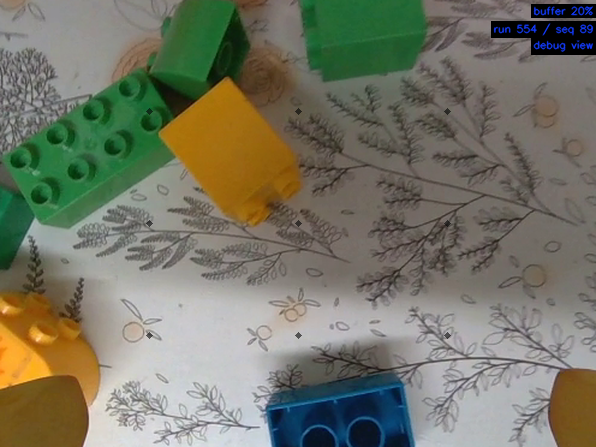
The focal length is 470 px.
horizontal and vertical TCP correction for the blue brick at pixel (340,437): Right by 1 cm and down by 7 cm.
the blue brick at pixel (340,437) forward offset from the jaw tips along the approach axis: 5 cm.
